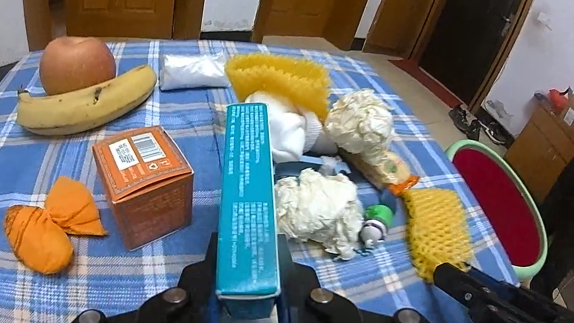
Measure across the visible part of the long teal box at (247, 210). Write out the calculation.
Actual size ≈ 1.9 cm
Edge pixels: (219, 210), (274, 210)
Size in pixels = 274 - 219 = 55 px
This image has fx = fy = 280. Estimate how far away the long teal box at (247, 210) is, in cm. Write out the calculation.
Depth = focal length * actual size / size in pixels = 280 * 1.9 / 55 = 9.7 cm
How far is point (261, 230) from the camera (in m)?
0.090
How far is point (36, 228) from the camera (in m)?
0.121
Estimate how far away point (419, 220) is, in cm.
19.4
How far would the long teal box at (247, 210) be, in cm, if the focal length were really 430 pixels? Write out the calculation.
Depth = focal length * actual size / size in pixels = 430 * 1.9 / 55 = 14.9 cm
